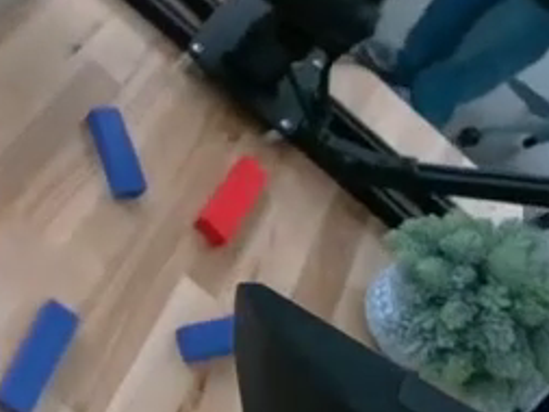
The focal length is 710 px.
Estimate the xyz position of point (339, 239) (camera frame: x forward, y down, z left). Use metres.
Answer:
(0.665, 0.030, -0.054)

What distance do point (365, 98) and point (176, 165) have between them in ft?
0.91

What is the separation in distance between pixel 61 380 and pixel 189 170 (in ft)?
0.72

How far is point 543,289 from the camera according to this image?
0.56 metres

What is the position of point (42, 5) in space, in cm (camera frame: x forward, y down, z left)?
(56.5, -17.0, 19.4)

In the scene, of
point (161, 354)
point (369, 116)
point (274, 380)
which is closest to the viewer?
point (274, 380)

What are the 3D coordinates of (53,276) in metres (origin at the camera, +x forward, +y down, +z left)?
(0.463, 0.049, 0.151)

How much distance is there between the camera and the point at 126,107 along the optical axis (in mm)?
574

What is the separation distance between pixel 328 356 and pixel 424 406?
0.01 meters

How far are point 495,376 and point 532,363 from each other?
0.03 meters

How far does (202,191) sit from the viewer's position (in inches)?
23.09

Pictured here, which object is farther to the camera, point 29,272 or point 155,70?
point 155,70

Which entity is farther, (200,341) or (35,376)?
(200,341)

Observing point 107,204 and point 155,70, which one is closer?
point 107,204

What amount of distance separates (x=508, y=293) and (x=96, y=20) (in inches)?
15.42

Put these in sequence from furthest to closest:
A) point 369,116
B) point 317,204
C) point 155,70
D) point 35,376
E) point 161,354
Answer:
point 369,116, point 317,204, point 155,70, point 161,354, point 35,376

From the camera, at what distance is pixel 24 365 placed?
41.1cm

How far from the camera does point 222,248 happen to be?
572 mm

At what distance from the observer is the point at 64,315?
0.44m

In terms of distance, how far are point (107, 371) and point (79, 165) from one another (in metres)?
0.16

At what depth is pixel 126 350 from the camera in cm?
47.6

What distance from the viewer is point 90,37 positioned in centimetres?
58.3

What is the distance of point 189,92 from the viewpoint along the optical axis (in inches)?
24.79
